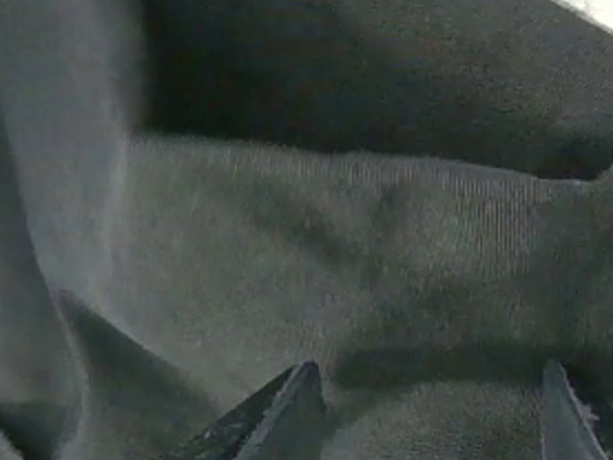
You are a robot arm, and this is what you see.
> Give the depth of the spot at pixel x=523, y=12 relative to the camera.
(A) 13.1 centimeters
(B) 21.6 centimeters
A
> I need to know: is the spot at pixel x=204, y=438 nearer the camera than the spot at pixel x=54, y=12 is?
(A) No
(B) Yes
B
> I want to know how far the spot at pixel x=450, y=164 is from the camera.
(A) 6.7 centimeters
(B) 3.4 centimeters
(C) 13.2 centimeters
(D) 1.7 centimeters
C
> Between the spot at pixel x=450, y=164 and the spot at pixel x=54, y=12, what's the distance?
(A) 18.9 centimeters
(B) 9.9 centimeters
(C) 36.2 centimeters
(D) 69.4 centimeters
B
